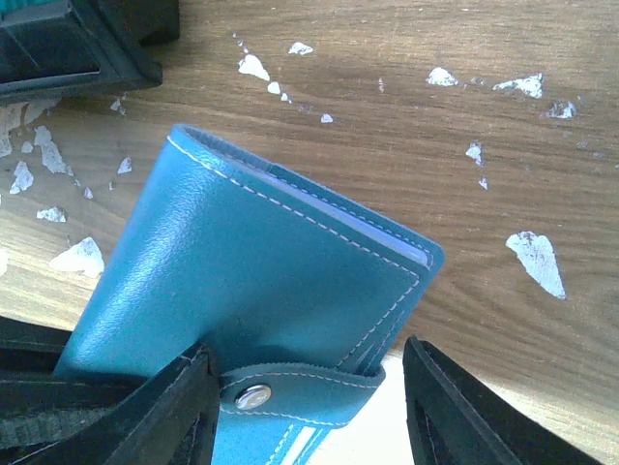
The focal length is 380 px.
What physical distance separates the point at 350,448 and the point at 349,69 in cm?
13.3

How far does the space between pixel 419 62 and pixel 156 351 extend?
112mm

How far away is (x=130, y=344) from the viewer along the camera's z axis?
0.085 m

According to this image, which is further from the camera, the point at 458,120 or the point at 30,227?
the point at 30,227

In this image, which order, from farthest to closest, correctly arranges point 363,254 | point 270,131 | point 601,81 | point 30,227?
point 30,227
point 270,131
point 601,81
point 363,254

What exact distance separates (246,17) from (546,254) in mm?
130

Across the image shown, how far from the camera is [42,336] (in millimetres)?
90

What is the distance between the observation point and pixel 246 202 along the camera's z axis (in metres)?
0.073

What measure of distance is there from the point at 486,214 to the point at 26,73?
162mm

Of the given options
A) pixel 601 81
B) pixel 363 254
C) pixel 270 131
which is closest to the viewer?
pixel 363 254

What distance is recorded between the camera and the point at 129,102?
0.521 ft

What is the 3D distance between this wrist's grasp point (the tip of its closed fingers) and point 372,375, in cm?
1.8

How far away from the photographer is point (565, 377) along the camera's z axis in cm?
11.2

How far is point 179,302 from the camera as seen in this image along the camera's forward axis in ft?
0.266

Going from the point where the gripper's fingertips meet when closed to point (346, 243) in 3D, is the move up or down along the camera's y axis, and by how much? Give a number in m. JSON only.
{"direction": "up", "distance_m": 0.031}

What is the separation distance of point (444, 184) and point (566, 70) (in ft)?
0.149

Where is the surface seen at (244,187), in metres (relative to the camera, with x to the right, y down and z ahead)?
(-0.013, -0.009, 0.072)

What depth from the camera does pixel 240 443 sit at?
107 millimetres

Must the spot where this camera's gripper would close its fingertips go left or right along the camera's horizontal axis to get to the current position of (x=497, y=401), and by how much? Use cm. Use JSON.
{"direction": "right", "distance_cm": 3.1}

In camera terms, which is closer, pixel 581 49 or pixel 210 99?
pixel 581 49

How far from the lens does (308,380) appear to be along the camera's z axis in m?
0.090

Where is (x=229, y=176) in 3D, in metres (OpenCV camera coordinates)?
(-0.015, -0.011, 0.071)

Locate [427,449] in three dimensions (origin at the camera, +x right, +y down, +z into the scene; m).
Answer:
(0.026, 0.048, 0.084)

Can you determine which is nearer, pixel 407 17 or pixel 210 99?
pixel 407 17

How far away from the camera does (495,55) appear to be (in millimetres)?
112

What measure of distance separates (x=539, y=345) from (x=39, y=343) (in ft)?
0.447

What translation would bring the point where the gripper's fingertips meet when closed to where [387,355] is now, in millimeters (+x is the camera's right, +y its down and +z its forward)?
(26, 8, 34)
